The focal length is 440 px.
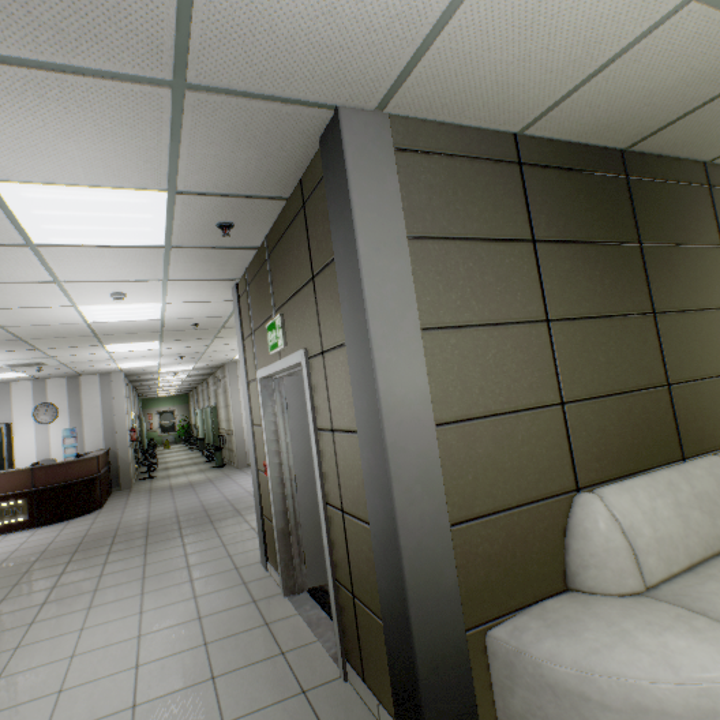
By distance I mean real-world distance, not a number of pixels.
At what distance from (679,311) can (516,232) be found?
1.53m

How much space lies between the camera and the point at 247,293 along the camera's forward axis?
4646 mm

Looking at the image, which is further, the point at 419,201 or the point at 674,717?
the point at 419,201

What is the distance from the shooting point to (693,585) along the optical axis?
237cm

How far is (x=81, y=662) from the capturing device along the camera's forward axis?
3.36 metres

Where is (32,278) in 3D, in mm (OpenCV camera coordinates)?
(-3124, -773, 3952)

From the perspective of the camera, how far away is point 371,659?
2525 millimetres

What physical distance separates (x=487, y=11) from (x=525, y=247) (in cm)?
126

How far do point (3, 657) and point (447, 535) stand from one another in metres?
4.05

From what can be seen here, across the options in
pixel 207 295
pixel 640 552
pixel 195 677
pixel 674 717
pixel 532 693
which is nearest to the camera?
pixel 674 717

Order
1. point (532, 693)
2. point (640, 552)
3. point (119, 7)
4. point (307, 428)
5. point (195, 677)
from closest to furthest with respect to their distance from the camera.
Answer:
1. point (119, 7)
2. point (532, 693)
3. point (640, 552)
4. point (195, 677)
5. point (307, 428)

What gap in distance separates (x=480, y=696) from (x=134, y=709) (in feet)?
7.20

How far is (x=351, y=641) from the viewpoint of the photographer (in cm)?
279

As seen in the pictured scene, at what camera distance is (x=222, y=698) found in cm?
277

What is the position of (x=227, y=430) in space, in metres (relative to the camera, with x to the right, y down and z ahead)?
(-4.52, 2.36, 14.51)

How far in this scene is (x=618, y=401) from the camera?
287cm

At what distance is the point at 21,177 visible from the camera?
2379mm

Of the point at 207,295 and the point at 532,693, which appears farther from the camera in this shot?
the point at 207,295

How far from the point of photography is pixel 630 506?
2.55 metres

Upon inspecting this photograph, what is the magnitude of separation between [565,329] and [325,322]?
147 cm

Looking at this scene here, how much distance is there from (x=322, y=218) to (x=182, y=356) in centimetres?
904

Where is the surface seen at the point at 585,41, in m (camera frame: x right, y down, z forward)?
(1.03, -1.47, 2.06)
